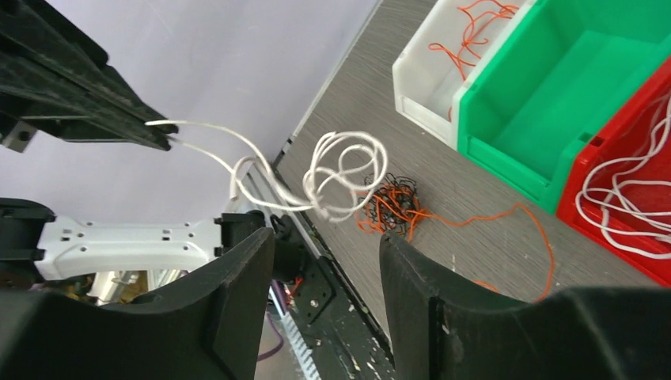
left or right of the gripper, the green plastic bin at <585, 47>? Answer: Right
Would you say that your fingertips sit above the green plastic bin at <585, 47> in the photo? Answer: No
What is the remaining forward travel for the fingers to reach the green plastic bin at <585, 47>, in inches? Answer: ~9.6 in
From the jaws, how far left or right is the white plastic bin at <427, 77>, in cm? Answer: Right: 12.9 cm
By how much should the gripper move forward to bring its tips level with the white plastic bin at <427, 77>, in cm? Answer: ~31.8 cm
